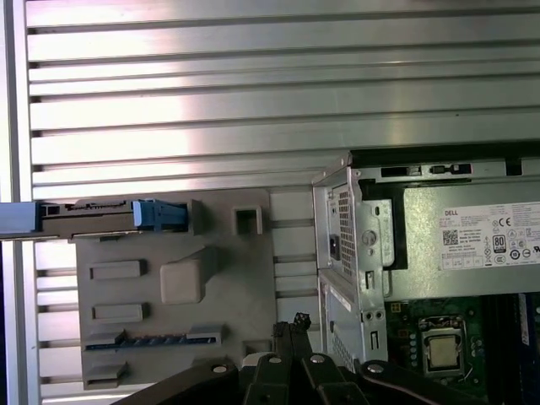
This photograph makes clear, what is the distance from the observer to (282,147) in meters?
0.38

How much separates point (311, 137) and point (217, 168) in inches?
4.47

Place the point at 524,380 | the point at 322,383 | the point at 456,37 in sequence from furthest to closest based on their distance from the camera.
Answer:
the point at 456,37
the point at 524,380
the point at 322,383

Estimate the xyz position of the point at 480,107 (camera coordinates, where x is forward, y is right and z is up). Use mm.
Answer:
(390, 249, 117)

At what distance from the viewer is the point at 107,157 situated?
0.38 m

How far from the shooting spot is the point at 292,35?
0.39 m

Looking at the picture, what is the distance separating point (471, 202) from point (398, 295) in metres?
0.08

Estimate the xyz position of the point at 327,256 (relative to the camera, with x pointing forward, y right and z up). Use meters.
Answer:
(0.363, 0.064, -0.054)

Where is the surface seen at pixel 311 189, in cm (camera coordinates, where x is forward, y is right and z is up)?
(38.3, 4.9, 2.0)

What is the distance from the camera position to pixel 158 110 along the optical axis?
1.253ft

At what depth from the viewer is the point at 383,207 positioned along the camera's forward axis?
0.21 m

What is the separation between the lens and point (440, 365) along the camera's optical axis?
35.7cm

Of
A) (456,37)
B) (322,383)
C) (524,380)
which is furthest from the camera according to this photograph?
(456,37)

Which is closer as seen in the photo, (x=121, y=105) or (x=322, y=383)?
(x=322, y=383)

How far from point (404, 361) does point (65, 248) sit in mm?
396

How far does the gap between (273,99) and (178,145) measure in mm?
122

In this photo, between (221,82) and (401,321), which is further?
(221,82)

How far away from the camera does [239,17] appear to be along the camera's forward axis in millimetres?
386

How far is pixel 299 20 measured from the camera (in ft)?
1.27

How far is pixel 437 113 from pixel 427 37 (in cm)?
9.1

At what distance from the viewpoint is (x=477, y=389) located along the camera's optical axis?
36.2cm

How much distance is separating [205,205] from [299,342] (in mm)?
257

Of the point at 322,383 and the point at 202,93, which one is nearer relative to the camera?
the point at 322,383
